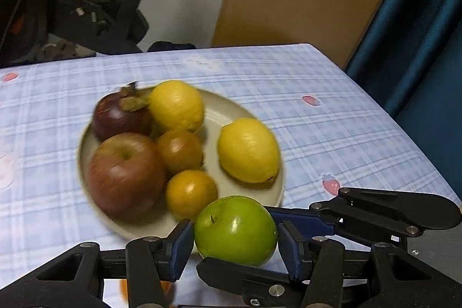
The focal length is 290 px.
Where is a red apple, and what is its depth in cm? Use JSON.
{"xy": [126, 175], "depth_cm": 18.8}
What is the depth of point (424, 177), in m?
0.38
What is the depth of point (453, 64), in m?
0.39
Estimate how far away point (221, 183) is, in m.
0.27
